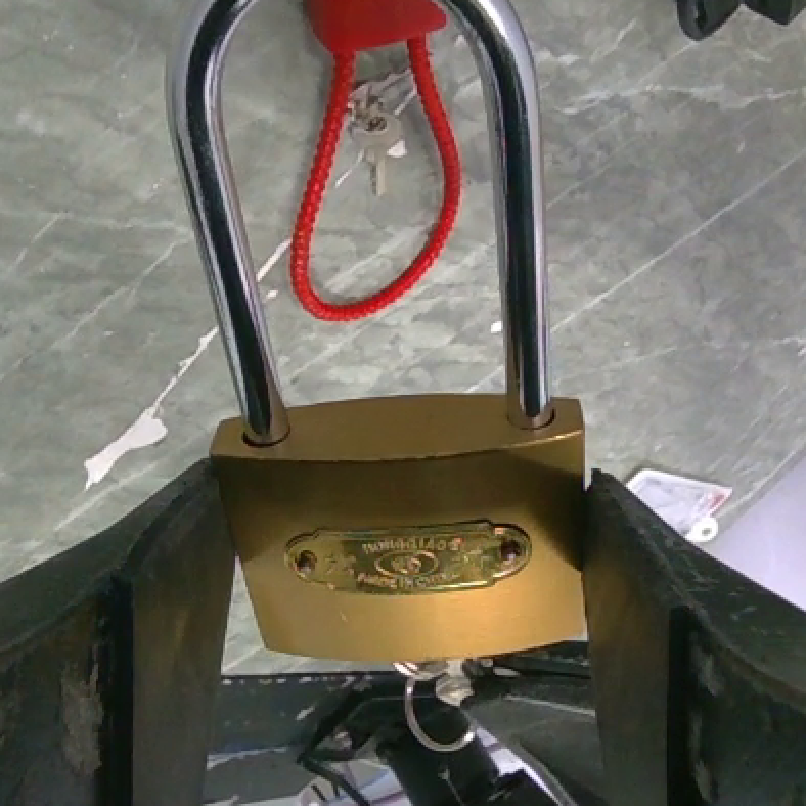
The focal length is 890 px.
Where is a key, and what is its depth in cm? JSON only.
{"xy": [379, 127], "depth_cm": 25.8}
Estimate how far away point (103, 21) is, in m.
0.200
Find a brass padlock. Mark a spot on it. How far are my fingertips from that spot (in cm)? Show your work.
Where the fingertips would meet: at (415, 483), depth ≈ 14.9 cm
Brass padlock: at (401, 498), depth ≈ 13.2 cm
Ahead = object depth − fingertip depth = 13.2 − 14.9 = -1.7 cm
Right of the fingertips ≈ -0.1 cm
Down from the fingertips ≈ 0.0 cm
Distance = √(ahead² + right² + down²) = √((-1.7)² + (-0.1)² + 0.0²) = 1.7 cm
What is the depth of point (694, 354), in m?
0.493
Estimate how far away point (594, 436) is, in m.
0.492
